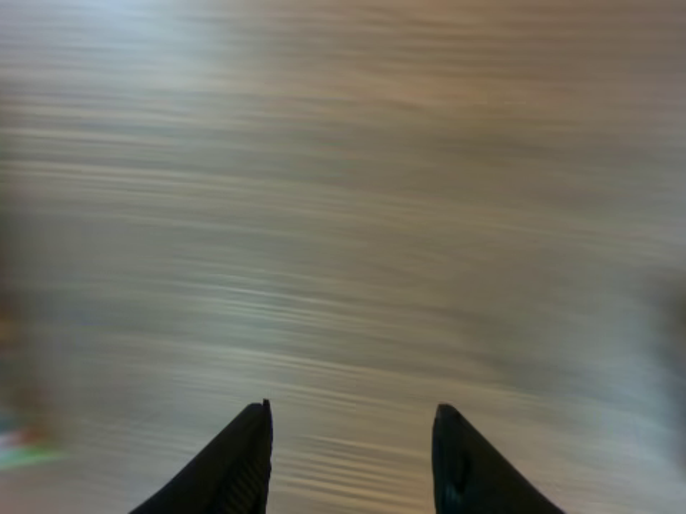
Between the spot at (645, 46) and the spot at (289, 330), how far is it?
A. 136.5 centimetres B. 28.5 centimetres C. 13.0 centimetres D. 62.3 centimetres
C
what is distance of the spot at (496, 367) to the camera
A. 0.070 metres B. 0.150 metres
B
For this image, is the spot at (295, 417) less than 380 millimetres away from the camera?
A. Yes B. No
A
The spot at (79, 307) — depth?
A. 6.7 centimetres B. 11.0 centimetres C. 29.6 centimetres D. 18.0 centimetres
D
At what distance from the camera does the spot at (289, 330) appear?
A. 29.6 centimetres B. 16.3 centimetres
B
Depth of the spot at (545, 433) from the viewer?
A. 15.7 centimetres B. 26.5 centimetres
A
